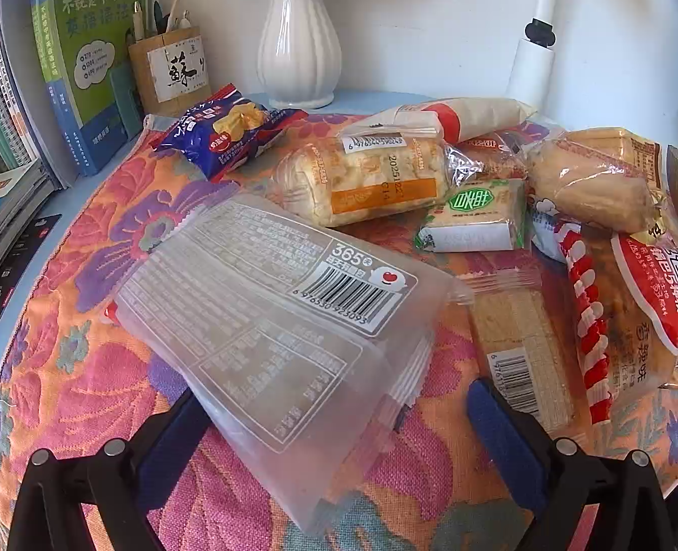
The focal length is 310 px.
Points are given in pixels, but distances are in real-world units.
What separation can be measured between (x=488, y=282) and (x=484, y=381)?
0.196 ft

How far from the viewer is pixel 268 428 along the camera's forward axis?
0.07 m

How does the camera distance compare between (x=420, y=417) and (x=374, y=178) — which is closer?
(x=420, y=417)

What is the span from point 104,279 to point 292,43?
268 millimetres

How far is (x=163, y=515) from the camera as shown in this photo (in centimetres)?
7.3

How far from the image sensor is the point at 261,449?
72 millimetres

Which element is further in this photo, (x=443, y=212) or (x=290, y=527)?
(x=443, y=212)

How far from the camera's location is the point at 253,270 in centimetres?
11.5

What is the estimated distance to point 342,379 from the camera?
86mm

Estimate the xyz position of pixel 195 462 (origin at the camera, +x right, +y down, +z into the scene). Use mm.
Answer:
(-52, 67, 89)

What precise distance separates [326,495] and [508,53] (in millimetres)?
483

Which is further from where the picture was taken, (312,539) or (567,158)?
(567,158)

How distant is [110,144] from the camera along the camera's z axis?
0.891 ft

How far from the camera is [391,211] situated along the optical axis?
146 millimetres

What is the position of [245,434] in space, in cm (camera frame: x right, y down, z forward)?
(-2.6, 4.3, 7.4)

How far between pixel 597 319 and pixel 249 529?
0.521ft

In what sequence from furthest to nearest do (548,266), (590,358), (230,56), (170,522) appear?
(230,56), (548,266), (590,358), (170,522)

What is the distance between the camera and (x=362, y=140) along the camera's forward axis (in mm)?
135

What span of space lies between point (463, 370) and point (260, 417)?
82 mm

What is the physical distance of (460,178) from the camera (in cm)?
15.1

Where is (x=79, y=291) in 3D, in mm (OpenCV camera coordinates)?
(-157, 7, 139)

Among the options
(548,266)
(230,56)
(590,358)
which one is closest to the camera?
(590,358)

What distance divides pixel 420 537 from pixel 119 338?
0.15 m
